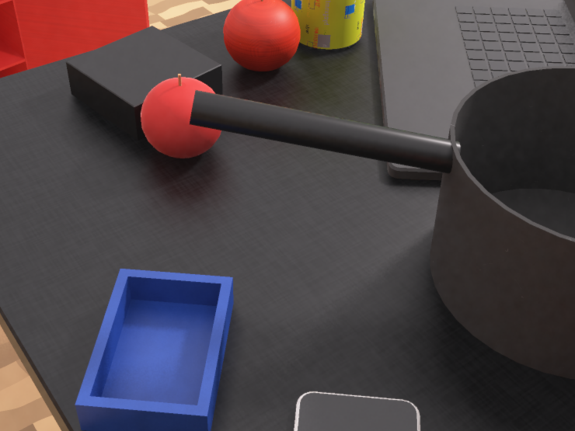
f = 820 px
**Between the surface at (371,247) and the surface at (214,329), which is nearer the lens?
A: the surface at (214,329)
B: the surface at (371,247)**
A: the surface at (214,329)

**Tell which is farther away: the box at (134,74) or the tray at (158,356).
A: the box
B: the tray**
A: the box

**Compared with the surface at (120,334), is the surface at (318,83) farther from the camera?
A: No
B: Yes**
B: Yes

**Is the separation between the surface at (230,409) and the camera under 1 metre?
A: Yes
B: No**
A: Yes

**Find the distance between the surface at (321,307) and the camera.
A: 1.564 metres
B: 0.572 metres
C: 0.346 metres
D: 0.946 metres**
B: 0.572 metres

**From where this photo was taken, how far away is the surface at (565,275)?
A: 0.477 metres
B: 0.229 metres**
A: 0.477 metres

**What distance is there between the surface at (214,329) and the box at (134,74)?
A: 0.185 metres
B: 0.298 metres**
B: 0.298 metres

